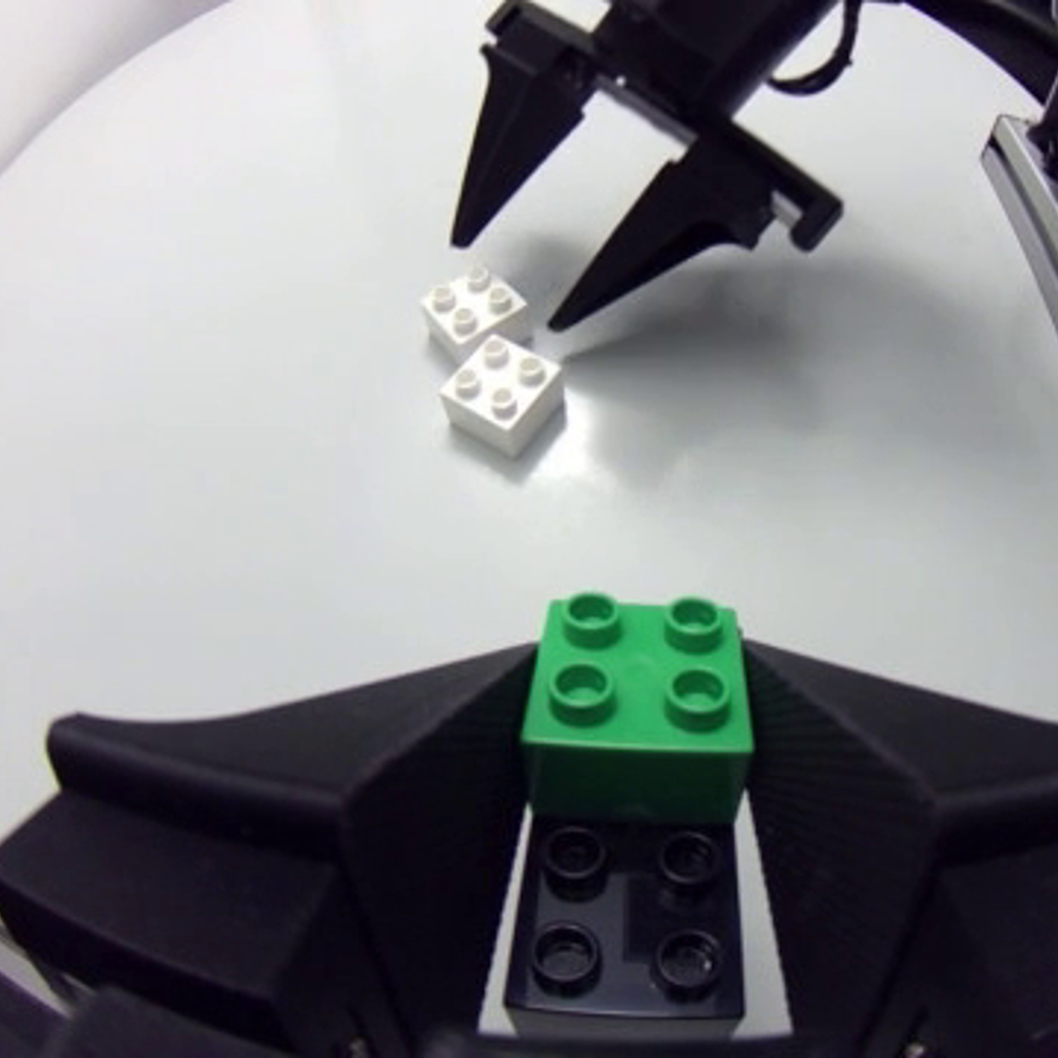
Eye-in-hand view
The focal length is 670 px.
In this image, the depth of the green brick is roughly 8.3 centimeters.
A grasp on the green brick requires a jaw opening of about 3.0 centimeters.
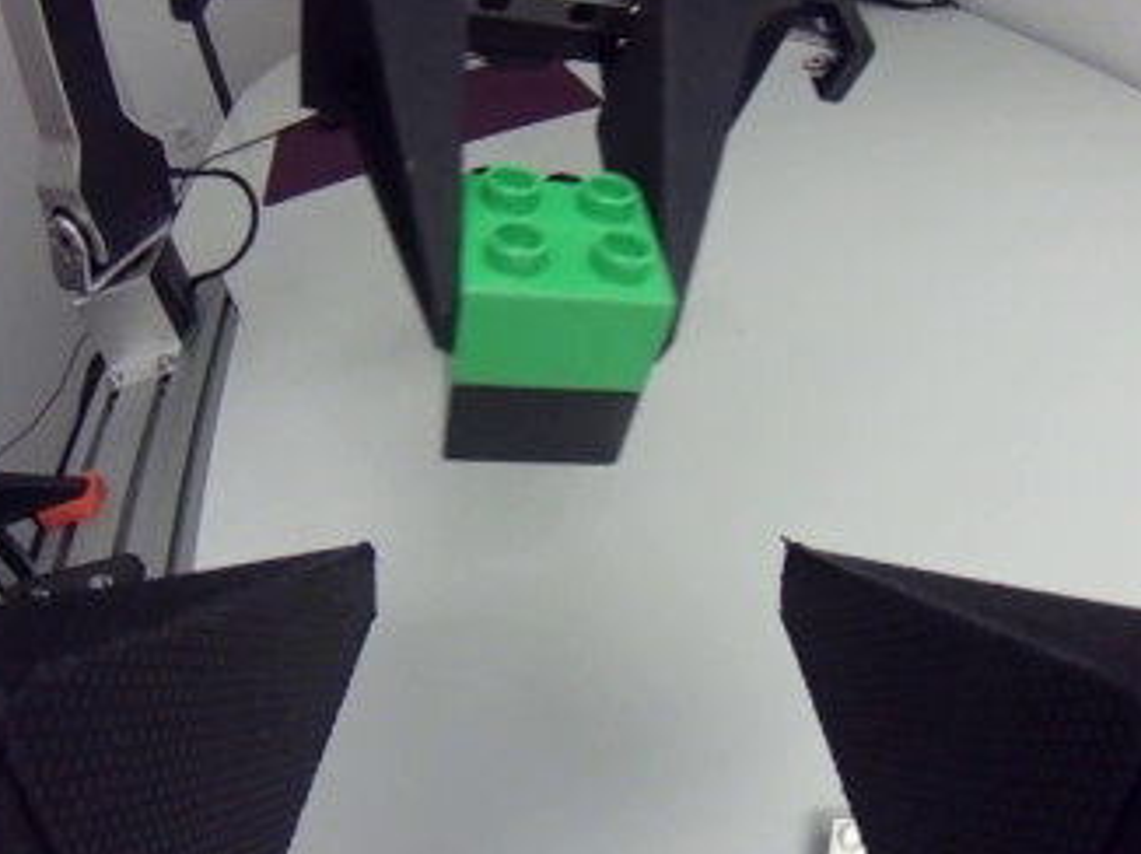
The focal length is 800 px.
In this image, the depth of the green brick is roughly 11.5 centimeters.
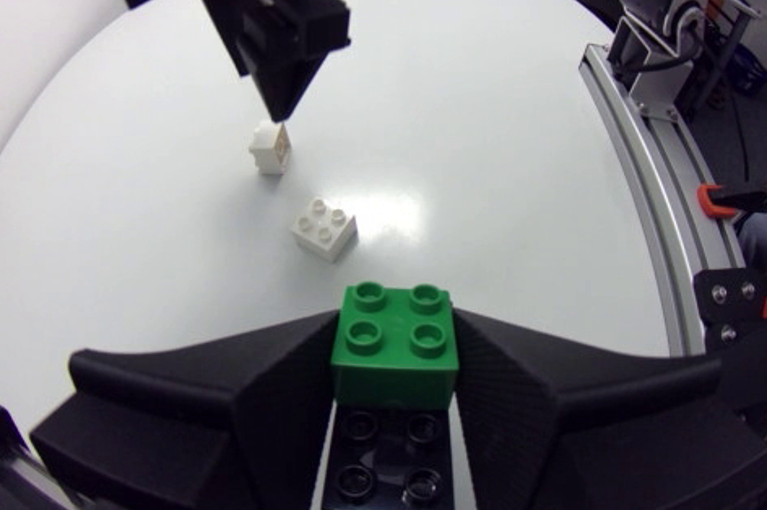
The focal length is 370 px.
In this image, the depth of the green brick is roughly 8.2 centimeters.
